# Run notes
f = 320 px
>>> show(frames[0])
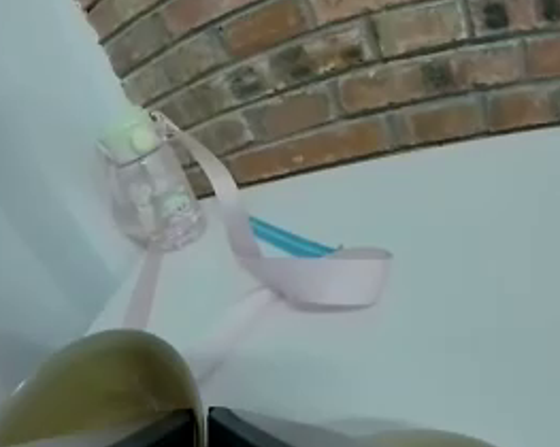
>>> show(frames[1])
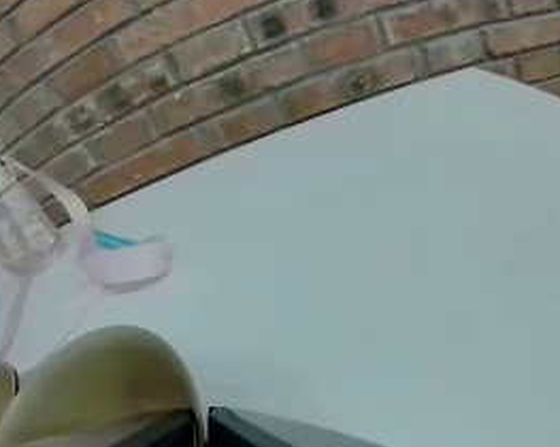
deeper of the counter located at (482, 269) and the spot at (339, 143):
the spot at (339, 143)
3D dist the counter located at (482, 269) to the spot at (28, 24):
0.61 m
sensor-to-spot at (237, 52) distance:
0.44 m
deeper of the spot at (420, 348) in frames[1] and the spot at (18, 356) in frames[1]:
the spot at (18, 356) in frames[1]
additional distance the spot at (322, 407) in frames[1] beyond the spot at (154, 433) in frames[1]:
0.09 m
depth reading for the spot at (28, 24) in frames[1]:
0.34 m
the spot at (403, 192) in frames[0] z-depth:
0.36 m
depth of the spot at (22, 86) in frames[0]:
0.30 m
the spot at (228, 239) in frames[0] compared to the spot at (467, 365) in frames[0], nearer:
the spot at (467, 365) in frames[0]
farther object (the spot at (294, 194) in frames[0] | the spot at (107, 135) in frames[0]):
the spot at (294, 194) in frames[0]
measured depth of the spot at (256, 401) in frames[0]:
0.19 m
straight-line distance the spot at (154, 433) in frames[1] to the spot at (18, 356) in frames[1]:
0.30 m
